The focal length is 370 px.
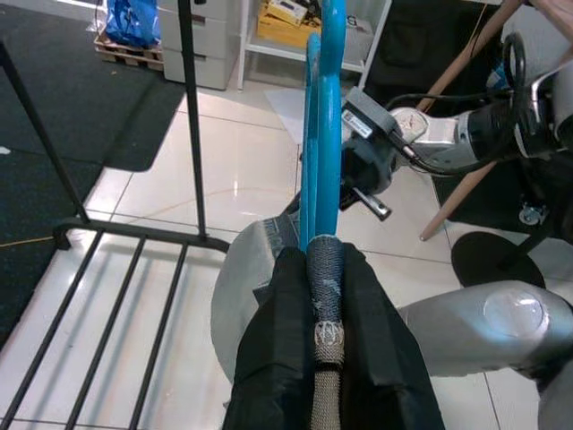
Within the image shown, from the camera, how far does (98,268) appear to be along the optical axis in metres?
0.926

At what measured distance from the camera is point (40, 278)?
2.882 ft

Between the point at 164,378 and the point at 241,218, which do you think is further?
the point at 241,218

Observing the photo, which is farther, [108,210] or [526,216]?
[526,216]

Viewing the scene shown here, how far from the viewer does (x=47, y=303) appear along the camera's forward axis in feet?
2.788

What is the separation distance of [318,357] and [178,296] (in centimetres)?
93.7

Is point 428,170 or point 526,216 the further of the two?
point 526,216

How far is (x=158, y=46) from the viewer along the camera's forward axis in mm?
1495

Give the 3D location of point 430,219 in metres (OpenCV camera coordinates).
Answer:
(0.512, 0.023, 1.292)

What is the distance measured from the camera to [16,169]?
41.22 inches

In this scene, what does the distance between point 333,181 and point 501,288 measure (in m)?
0.337

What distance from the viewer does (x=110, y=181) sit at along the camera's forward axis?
43.33 inches

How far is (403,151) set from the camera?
31.1 cm

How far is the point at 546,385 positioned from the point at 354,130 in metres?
0.285

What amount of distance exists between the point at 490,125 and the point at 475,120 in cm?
1.6

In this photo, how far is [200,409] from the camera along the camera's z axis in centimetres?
82.5

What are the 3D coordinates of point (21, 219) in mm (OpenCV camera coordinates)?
(-704, 15, 962)
